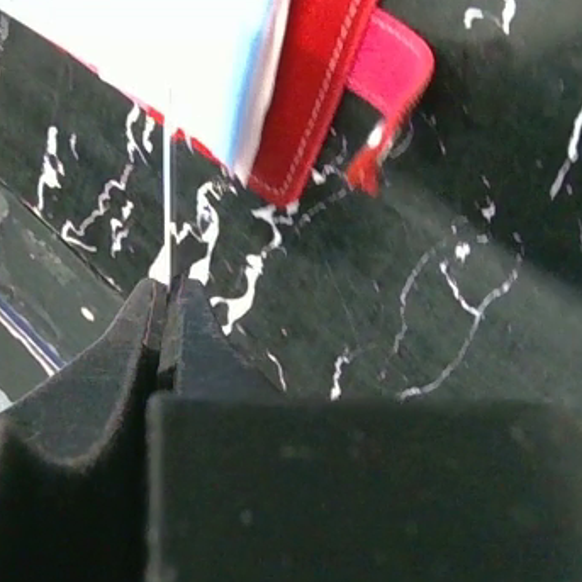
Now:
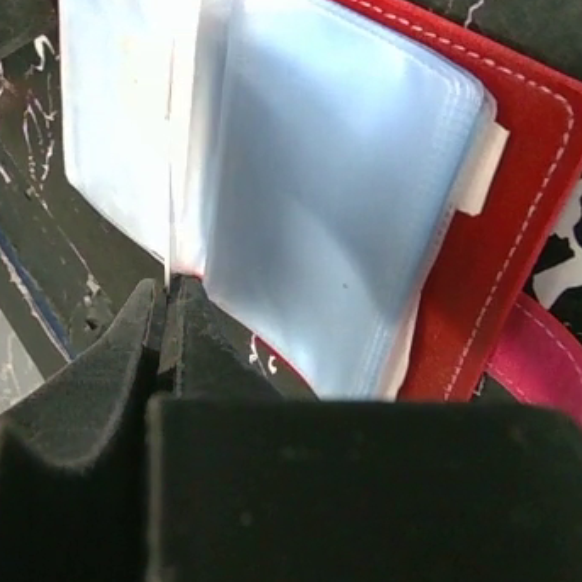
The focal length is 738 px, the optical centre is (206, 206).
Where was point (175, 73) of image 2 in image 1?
out of view
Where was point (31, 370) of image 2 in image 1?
out of view
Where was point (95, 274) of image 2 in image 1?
out of view
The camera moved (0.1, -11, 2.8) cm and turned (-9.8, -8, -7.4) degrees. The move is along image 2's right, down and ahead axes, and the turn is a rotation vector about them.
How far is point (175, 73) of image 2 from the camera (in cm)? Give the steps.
Match in image 1: out of view, so can't triangulate
Depth by eye ≈ 17.8 cm
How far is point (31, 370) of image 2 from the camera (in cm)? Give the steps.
Match in image 1: out of view, so can't triangulate
Depth by eye ≈ 41.1 cm
